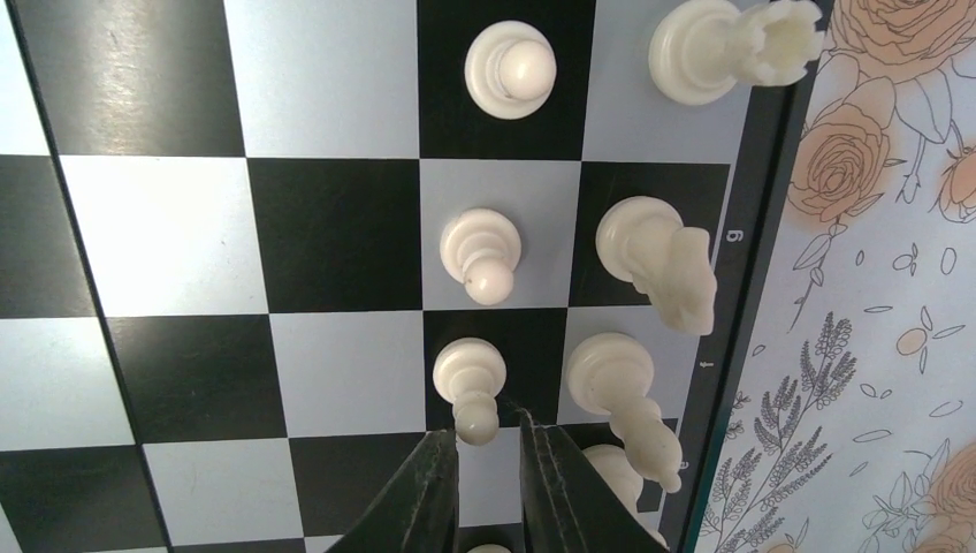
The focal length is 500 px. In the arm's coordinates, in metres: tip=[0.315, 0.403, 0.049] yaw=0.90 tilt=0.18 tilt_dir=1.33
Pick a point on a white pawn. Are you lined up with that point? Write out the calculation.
White pawn: pixel (469, 365)
Spot straight below the gripper: (489, 409)
Error right in the image ≈ -0.004 m
Error up in the image ≈ 0.012 m
Image right, in the arm's axes = (cos(yaw), sin(yaw)) = (cos(0.90), sin(0.90)) = (0.622, 0.783)
Image up, in the arm's axes = (-sin(yaw), cos(yaw)) = (-0.783, 0.622)
Move = error right * image right + error up * image up = -0.004 * (0.622, 0.783) + 0.012 * (-0.783, 0.622) = (-0.012, 0.004) m
New position = tip + move = (0.315, 0.403) + (-0.012, 0.004) = (0.303, 0.407) m
Length of the move = sqrt((-0.012)^2 + 0.004^2) = 0.013 m
Lined up (within 0.02 m)? 0.013 < 0.02, so yes
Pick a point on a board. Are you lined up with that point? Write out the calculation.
Board: pixel (252, 144)
Spot straight below the gripper: (489, 409)
Error right in the image ≈ -0.041 m
Error up in the image ≈ 0.058 m
Image right, in the arm's axes = (cos(yaw), sin(yaw)) = (cos(0.90), sin(0.90)) = (0.622, 0.783)
Image up, in the arm's axes = (-sin(yaw), cos(yaw)) = (-0.783, 0.622)
Move = error right * image right + error up * image up = -0.041 * (0.622, 0.783) + 0.058 * (-0.783, 0.622) = (-0.071, 0.004) m
New position = tip + move = (0.315, 0.403) + (-0.071, 0.004) = (0.244, 0.407) m
Length of the move = sqrt((-0.071)^2 + 0.004^2) = 0.071 m
Lined up (within 0.02 m)? 0.071 >= 0.02, so no
